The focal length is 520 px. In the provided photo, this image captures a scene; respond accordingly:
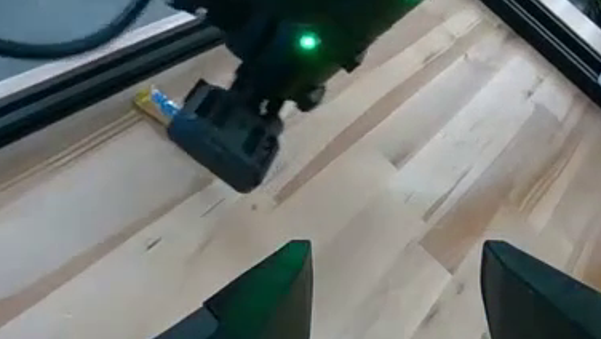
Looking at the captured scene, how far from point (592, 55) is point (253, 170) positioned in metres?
0.58

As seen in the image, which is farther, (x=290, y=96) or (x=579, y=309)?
(x=290, y=96)

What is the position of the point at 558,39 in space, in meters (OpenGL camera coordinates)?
(0.342, 0.173, -0.654)

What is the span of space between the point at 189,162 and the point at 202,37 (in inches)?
4.56

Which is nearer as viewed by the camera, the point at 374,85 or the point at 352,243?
the point at 352,243

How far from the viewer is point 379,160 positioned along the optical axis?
0.44 m

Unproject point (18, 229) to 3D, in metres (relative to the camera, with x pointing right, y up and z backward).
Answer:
(-0.163, -0.035, -0.318)

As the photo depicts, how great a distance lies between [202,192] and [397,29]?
0.30 meters

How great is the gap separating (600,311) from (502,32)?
629mm

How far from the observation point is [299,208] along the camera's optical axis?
39.0 cm

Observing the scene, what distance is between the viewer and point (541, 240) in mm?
456

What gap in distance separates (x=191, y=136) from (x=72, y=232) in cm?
11.8

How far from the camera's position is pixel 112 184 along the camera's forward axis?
352 mm

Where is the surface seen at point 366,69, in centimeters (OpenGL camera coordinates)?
(6.5, 9.7, -50.1)

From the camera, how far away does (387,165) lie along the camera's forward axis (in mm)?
443

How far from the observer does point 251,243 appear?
14.23 inches

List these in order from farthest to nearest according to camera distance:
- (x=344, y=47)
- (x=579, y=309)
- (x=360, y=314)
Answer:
(x=360, y=314) → (x=344, y=47) → (x=579, y=309)

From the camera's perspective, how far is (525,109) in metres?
0.56

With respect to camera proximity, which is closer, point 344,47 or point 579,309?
point 579,309

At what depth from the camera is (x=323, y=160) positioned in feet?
1.38

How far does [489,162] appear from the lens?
0.49 m

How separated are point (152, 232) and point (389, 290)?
170mm

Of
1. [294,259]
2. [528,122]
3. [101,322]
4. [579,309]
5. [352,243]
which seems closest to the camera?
[579,309]
